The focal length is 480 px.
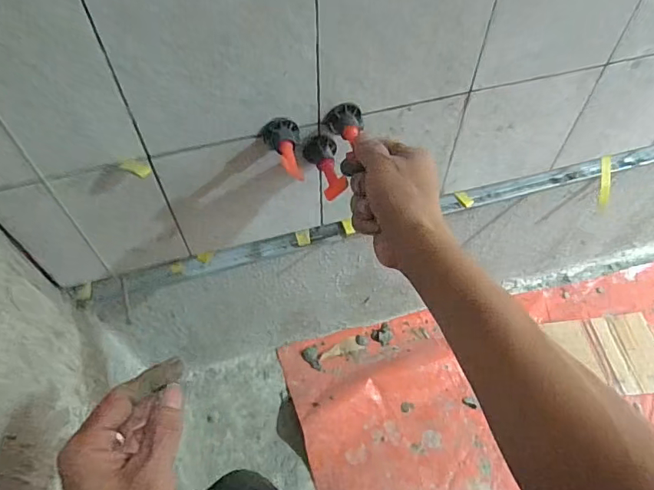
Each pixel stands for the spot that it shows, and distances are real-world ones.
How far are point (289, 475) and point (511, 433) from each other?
1.816ft

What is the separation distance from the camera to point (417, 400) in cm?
80.6

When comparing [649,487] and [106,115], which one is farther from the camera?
[106,115]

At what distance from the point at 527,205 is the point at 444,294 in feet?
1.48

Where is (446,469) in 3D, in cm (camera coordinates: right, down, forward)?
(19.0, 35.9, 75.1)

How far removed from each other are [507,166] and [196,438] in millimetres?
635

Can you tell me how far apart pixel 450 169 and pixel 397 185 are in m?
0.22

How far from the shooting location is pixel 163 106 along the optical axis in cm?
37.6

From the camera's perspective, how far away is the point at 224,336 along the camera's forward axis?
0.76 meters

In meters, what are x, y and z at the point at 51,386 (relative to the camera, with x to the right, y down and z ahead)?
(-0.248, 0.128, 0.428)

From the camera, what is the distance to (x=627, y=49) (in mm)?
475

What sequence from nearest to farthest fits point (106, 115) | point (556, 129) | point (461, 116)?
1. point (106, 115)
2. point (461, 116)
3. point (556, 129)

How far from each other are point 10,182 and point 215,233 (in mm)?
189

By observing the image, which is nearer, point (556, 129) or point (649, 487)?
point (649, 487)

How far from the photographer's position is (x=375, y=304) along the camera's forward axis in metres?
0.84

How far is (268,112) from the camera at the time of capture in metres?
0.41

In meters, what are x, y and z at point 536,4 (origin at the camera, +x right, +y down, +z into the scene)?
(0.177, -0.203, 0.404)

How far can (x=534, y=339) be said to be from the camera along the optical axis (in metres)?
0.29

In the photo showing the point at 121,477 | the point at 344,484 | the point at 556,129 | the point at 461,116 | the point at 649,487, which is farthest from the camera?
the point at 344,484

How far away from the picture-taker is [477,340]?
307 millimetres

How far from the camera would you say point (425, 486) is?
0.73 m

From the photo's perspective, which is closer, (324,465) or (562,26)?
(562,26)

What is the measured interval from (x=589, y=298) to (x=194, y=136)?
84.9cm
